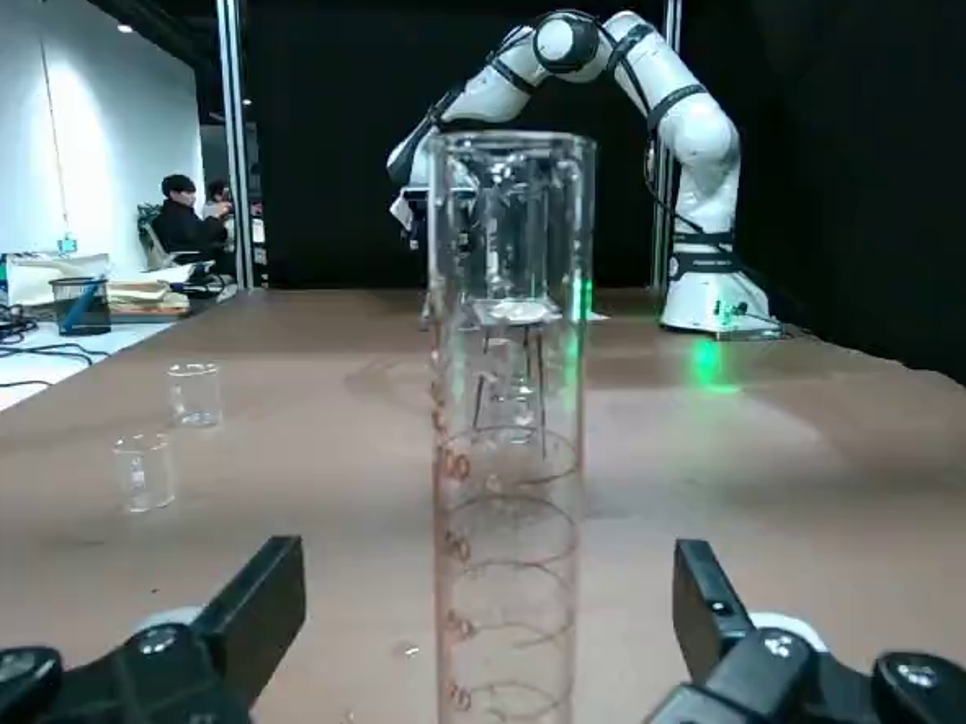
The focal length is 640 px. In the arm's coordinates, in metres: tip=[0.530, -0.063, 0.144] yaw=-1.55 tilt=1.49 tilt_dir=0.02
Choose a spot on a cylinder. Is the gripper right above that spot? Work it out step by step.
Cylinder: at (510, 595)
Where the gripper would land: below the image
Offset right in the image ≈ 0.005 m
Offset up in the image ≈ -0.026 m (measured parallel to the ground, though from here the point appears above the landing spot)
Image right, in the arm's axes = (cos(yaw), sin(yaw)) = (cos(-1.55), sin(-1.55)) = (0.021, -1.000)
Image up, in the arm's axes = (-sin(yaw), cos(yaw)) = (1.000, 0.021)
Move = offset right * image right + offset up * image up = 0.005 * (0.021, -1.000) + (-0.026) * (1.000, 0.021) = (-0.026, -0.006) m
Target = tip + move = (0.530, -0.063) + (-0.026, -0.006) = (0.504, -0.069) m
Distance to move = sqrt((-0.026)^2 + (-0.006)^2) = 0.027 m
Lined up (within 0.02 m)? 0.027 >= 0.02, so no
